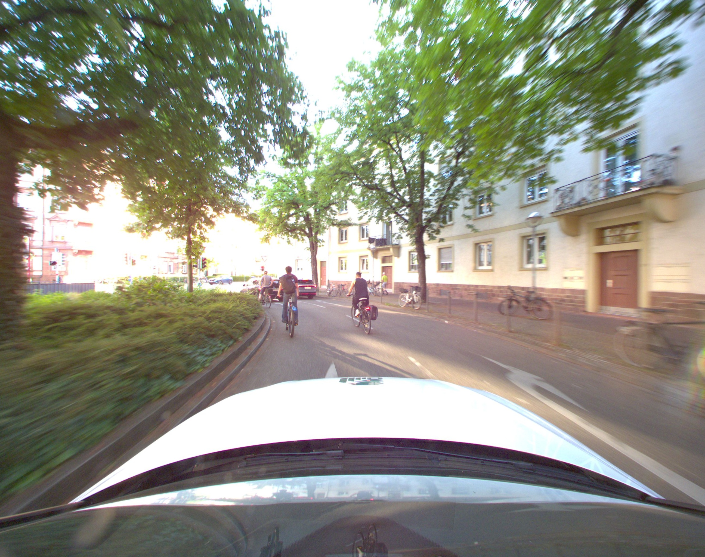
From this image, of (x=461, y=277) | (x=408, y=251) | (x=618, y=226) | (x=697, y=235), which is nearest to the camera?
(x=697, y=235)

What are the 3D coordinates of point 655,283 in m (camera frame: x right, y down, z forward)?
(9.18, 0.20, 8.13)

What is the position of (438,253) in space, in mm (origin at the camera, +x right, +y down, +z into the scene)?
(5643, -1621, 18301)

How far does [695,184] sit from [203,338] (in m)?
12.8

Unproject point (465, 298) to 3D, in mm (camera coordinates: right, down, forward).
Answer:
(6622, 1297, 16222)

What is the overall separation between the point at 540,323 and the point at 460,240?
9.02 metres

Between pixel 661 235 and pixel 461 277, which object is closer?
pixel 661 235

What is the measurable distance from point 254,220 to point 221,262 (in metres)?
45.8

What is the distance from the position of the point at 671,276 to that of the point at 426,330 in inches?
289

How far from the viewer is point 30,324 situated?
3.78m

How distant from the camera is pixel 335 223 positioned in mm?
28093

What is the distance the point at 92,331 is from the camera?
4.69 m

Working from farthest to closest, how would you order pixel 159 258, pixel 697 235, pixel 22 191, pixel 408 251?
1. pixel 159 258
2. pixel 408 251
3. pixel 697 235
4. pixel 22 191

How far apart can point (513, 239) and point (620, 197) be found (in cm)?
507

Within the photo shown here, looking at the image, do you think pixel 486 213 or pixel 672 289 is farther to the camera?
pixel 486 213

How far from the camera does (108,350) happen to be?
3086 mm

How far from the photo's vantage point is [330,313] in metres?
11.4

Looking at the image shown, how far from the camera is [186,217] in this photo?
11.9 metres

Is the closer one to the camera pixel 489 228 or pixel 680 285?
pixel 680 285

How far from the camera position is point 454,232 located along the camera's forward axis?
17037 mm

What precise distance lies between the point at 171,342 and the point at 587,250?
1320 centimetres

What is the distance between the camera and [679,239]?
762 cm

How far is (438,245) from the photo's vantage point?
1822cm
